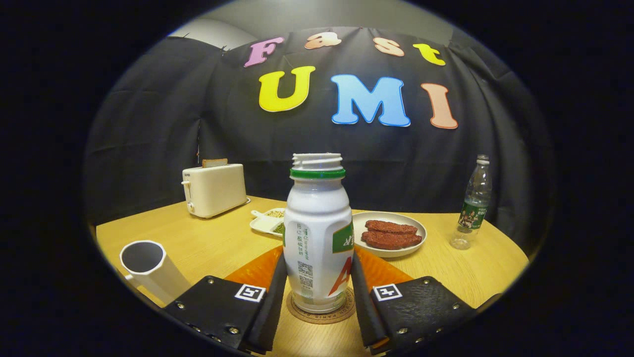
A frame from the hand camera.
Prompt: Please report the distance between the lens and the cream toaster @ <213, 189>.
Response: 443 mm

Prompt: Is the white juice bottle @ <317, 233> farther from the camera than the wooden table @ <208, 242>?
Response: no

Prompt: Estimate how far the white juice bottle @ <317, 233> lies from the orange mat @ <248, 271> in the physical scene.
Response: 60 mm

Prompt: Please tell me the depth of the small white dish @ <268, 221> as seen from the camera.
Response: 372 mm

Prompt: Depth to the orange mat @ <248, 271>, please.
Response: 89 mm

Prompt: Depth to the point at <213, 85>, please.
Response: 727 mm

